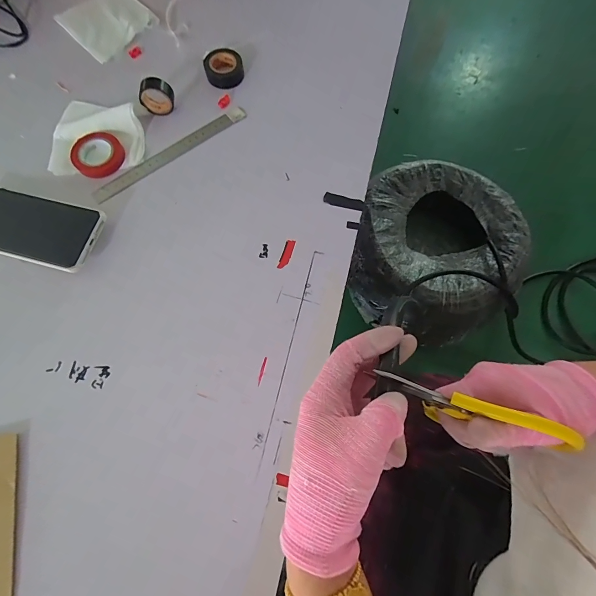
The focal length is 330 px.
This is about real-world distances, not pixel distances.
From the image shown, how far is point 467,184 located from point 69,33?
1.016 metres

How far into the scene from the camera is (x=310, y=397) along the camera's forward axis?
0.745 feet

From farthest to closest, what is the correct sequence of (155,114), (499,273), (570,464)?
(499,273) > (155,114) > (570,464)

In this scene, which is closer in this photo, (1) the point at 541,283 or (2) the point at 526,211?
(1) the point at 541,283

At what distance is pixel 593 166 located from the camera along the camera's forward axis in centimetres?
142.2

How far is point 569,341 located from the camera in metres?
1.041

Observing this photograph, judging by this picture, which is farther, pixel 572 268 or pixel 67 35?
pixel 572 268

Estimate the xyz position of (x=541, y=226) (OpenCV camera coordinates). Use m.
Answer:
(1.189, -0.350, 1.597)

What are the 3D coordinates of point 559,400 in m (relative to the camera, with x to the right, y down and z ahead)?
(0.190, 0.075, 0.239)

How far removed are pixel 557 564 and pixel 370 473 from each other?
0.154 meters

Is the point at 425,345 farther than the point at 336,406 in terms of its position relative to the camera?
Yes

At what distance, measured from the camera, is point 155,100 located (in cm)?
43.1

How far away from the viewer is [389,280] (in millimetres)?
917

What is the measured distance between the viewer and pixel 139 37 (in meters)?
0.475

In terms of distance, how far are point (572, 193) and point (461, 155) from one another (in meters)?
0.534

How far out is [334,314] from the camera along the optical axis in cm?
36.6

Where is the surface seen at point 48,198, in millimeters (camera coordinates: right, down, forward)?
(-304, -121, 399)

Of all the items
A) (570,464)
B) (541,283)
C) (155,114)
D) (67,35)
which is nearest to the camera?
(570,464)

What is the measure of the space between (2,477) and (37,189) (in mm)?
321

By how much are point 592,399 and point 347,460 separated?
0.197 m

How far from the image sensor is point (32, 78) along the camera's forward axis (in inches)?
18.13

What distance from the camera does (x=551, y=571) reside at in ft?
0.724

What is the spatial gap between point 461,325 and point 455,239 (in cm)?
35.9
